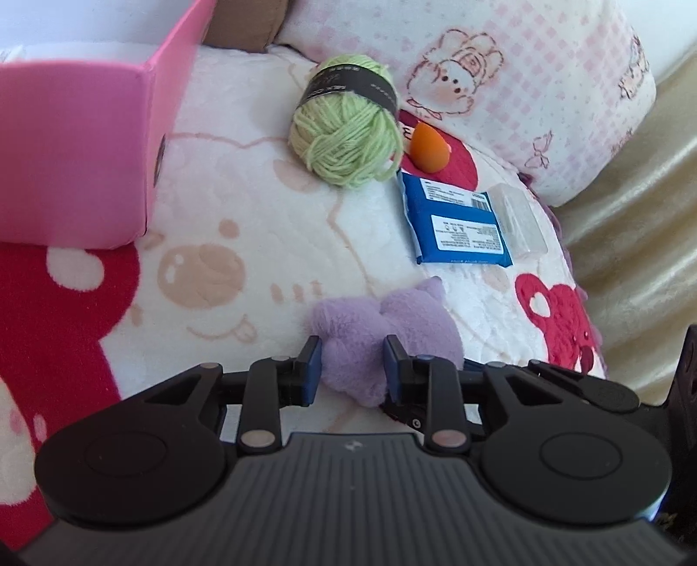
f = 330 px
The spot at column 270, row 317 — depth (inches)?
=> 6.6 in, roughly.
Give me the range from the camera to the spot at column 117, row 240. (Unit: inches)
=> About 4.9 in from the camera.
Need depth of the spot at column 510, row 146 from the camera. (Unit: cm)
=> 41.4 cm from the camera.
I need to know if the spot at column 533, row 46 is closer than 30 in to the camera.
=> Yes
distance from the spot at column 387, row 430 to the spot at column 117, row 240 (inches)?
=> I'd say 6.8 in.
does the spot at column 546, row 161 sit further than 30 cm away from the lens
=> Yes
